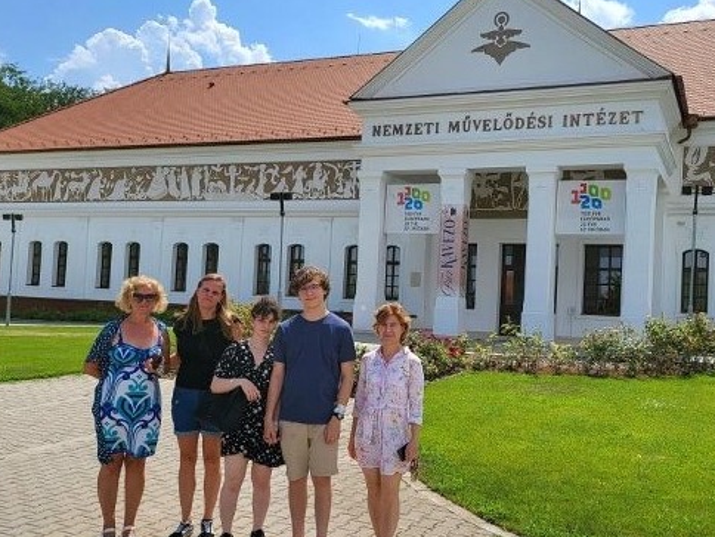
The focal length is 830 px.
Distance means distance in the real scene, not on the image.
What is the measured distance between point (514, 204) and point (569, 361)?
10124 millimetres

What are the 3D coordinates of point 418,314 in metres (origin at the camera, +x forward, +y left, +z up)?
(25.66, -1.92, -1.43)

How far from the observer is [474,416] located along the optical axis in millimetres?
10666

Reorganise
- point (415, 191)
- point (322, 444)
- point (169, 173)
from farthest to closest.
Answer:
point (169, 173)
point (415, 191)
point (322, 444)

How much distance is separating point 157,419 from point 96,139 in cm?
2990

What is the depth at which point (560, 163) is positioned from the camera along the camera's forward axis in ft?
68.3

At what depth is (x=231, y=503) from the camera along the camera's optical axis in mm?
5574

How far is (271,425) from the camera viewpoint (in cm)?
539

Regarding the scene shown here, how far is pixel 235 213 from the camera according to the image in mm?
30096

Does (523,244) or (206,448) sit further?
(523,244)

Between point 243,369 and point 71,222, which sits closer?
point 243,369

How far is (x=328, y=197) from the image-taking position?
93.1 feet

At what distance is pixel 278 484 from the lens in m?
7.57

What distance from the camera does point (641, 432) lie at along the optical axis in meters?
9.64

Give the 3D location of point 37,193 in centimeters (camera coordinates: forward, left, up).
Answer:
(3462, 1280, 300)

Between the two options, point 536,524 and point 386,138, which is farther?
point 386,138

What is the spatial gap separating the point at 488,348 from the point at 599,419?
6.31 meters

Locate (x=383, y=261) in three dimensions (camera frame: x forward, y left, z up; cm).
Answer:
(2315, -73, 20)

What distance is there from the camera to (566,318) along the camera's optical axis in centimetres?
2415

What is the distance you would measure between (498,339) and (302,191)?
35.1ft

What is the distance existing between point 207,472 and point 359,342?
14.3 meters

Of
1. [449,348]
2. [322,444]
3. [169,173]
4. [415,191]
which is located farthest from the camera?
[169,173]

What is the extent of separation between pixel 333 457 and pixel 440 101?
710 inches
